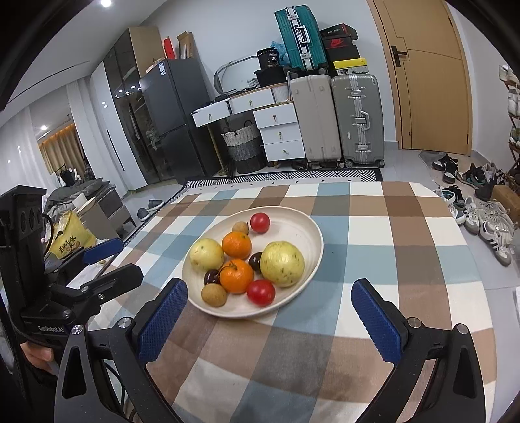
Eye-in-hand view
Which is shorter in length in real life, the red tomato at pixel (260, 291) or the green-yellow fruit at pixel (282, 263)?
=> the red tomato
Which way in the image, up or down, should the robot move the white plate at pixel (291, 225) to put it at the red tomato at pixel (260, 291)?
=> down
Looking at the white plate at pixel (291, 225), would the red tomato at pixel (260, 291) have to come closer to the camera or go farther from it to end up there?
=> farther
